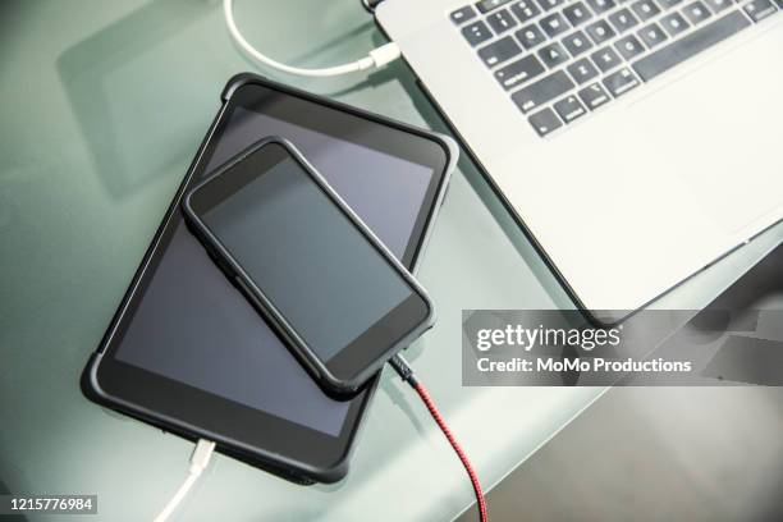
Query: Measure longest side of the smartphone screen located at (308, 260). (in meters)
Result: 0.140
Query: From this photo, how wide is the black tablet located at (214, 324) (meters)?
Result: 0.149
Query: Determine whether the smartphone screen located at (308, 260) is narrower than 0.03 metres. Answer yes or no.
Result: No.
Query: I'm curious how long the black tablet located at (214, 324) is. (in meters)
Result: 0.212
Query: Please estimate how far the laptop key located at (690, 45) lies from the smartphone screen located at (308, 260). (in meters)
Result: 0.287
